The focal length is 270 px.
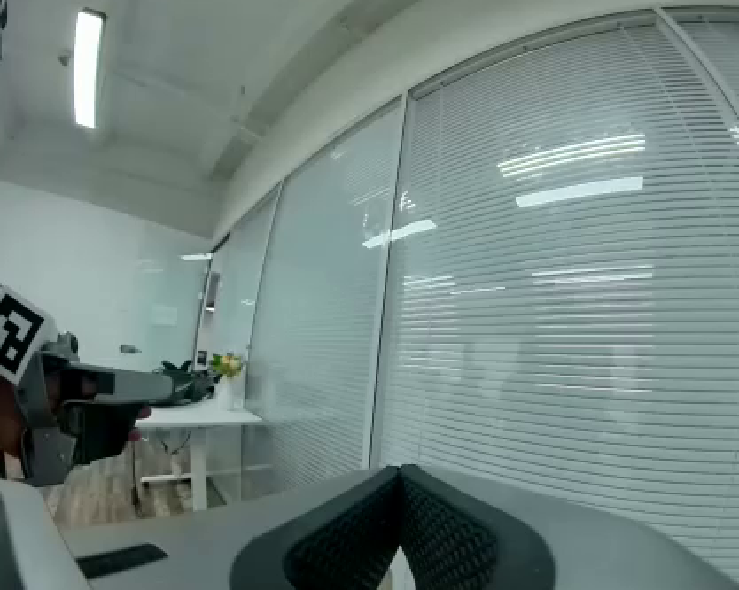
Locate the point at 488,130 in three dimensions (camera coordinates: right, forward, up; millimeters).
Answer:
(296, 615, 445)

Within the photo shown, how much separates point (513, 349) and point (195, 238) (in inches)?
114.04

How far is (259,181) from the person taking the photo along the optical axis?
1823mm

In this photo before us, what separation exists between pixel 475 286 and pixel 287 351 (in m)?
0.781

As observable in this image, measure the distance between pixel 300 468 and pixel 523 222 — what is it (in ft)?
3.316

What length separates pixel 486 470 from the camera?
0.410 metres

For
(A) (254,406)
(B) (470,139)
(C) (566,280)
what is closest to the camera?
(C) (566,280)

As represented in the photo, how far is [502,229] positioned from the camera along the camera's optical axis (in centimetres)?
52.3

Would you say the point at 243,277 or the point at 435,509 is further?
the point at 243,277

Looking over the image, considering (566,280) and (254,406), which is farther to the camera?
(254,406)

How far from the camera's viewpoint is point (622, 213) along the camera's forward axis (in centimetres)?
34.8

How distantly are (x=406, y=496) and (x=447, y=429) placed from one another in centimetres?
48.0

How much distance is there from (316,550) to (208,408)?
1.277m

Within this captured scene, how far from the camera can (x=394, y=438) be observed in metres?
0.587

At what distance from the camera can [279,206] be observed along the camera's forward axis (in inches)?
58.36

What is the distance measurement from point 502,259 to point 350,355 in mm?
493

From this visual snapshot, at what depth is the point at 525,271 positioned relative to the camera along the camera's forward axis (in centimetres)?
46.5

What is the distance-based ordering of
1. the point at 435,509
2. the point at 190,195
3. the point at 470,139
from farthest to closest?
the point at 190,195 > the point at 470,139 > the point at 435,509

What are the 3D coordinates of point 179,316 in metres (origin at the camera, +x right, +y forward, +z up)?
(-1.747, 2.263, -0.154)

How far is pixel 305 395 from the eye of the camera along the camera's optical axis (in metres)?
0.888

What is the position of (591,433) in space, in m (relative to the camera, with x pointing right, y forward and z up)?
(0.352, 0.304, -0.218)

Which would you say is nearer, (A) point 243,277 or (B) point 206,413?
(B) point 206,413

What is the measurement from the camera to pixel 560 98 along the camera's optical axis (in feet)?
1.575
